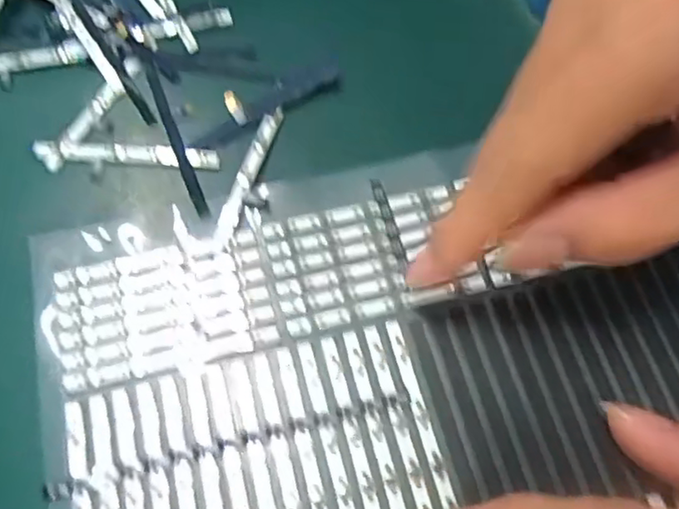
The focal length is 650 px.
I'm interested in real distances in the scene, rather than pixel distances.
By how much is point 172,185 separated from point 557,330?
5.04 inches

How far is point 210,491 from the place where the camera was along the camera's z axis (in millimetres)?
171

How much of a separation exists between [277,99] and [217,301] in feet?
0.246

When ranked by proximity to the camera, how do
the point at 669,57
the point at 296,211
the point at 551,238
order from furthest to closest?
the point at 296,211
the point at 551,238
the point at 669,57

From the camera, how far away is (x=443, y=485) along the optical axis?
0.173 metres

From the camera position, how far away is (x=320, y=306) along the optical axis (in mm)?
193

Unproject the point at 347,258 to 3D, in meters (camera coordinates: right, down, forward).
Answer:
(0.002, 0.001, 0.201)

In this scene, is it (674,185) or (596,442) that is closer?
(674,185)

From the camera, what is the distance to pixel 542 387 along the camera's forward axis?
0.189 m

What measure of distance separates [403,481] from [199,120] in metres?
0.132

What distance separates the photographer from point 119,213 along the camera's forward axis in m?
0.208

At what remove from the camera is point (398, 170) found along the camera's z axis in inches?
8.47

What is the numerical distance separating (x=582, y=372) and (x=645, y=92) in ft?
0.281

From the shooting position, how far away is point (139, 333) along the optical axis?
19.0cm

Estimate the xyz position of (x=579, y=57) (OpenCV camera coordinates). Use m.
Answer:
(0.055, -0.045, 0.149)

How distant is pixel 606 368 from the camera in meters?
0.190

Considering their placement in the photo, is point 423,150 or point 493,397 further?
point 423,150

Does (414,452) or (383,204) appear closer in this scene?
(414,452)

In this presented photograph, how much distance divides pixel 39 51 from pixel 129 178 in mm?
64

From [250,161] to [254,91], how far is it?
3.0 centimetres

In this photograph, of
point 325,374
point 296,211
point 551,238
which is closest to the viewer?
point 551,238

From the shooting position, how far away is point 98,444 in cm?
17.5

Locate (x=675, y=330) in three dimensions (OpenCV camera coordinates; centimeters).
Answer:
(9.9, 2.3, 19.4)
